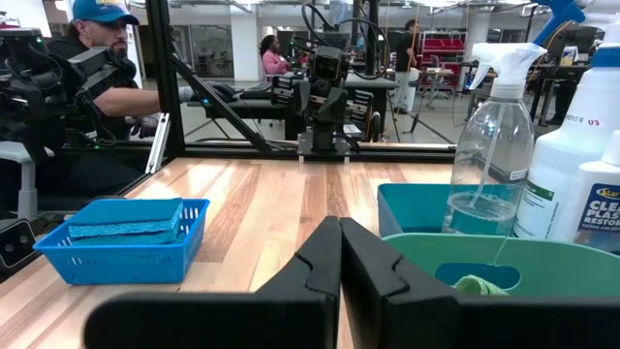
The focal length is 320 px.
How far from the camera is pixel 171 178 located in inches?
25.27

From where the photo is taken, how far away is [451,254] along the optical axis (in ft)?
0.956

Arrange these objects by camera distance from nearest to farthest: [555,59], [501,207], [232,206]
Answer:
1. [501,207]
2. [232,206]
3. [555,59]

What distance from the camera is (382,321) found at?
61mm

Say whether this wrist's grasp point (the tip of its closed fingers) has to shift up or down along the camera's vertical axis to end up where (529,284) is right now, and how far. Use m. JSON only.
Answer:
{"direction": "down", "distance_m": 0.085}

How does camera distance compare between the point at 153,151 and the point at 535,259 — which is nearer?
the point at 535,259

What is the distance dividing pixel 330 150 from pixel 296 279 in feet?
2.303

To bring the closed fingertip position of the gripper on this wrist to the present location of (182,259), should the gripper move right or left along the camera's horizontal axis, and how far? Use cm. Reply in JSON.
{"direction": "left", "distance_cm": 14.3}

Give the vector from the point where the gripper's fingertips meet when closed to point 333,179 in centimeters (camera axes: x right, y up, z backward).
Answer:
(3.8, 0.9, -54.2)

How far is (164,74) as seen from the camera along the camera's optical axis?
0.704 m

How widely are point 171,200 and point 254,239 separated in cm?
12.1

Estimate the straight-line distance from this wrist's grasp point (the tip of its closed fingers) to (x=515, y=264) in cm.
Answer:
26.6

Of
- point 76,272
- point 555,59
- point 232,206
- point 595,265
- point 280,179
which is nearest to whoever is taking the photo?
point 595,265

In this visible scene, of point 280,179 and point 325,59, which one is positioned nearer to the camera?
point 325,59

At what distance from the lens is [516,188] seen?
377 mm

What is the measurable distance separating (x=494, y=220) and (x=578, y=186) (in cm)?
10.5

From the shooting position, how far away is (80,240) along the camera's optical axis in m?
0.352

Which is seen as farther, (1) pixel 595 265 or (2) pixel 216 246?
(2) pixel 216 246

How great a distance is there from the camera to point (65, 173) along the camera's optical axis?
2.527 feet

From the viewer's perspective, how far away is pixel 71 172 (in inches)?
30.51

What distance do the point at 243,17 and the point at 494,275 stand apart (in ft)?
17.550

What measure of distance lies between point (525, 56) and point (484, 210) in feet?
0.591

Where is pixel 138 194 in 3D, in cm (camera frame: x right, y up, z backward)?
(-31.2, -3.5, -56.9)

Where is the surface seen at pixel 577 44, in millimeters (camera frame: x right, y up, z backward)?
(3363, 1645, -3933)

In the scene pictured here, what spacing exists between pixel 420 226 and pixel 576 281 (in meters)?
0.208

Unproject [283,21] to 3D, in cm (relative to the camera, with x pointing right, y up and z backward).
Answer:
(-41.8, 240.1, -492.9)

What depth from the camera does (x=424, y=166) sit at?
74.0cm
